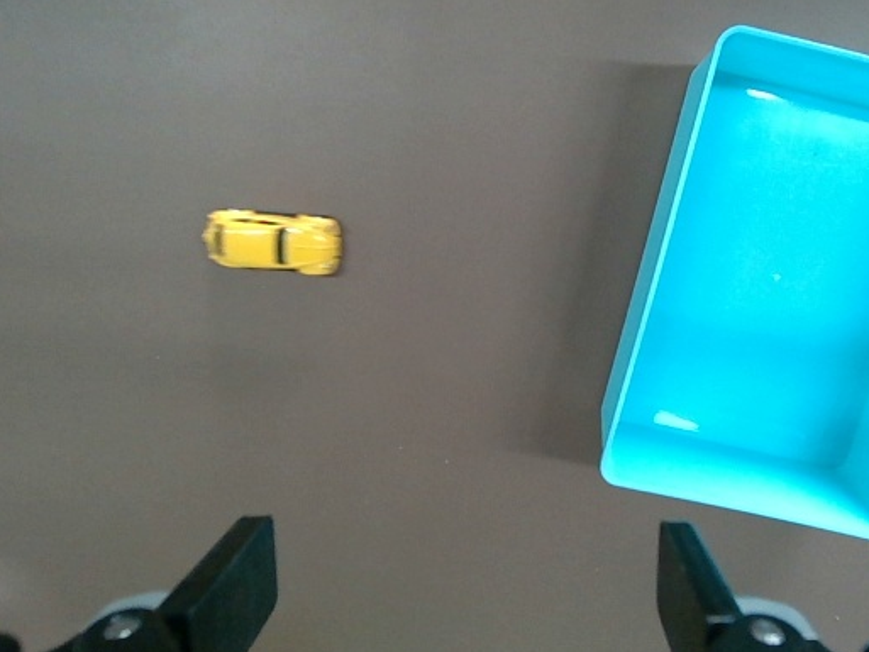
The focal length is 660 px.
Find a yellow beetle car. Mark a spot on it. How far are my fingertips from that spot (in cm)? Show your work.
Where the fingertips would meet: pixel (472, 535), depth ≈ 16.4 cm
Yellow beetle car: pixel (246, 239), depth ≈ 49.8 cm
Forward = object depth - fingertip depth = 49.8 - 16.4 = 33.4 cm
Right of the fingertips ≈ -19.4 cm
Down from the fingertips ≈ -10.4 cm
Distance = √(forward² + right² + down²) = √(33.4² + (-19.4)² + (-10.4)²) = 40.0 cm
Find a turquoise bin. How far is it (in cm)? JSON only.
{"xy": [852, 209], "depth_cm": 52.6}
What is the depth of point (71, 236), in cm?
54.3
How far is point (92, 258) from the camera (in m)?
0.55
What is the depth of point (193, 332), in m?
0.56
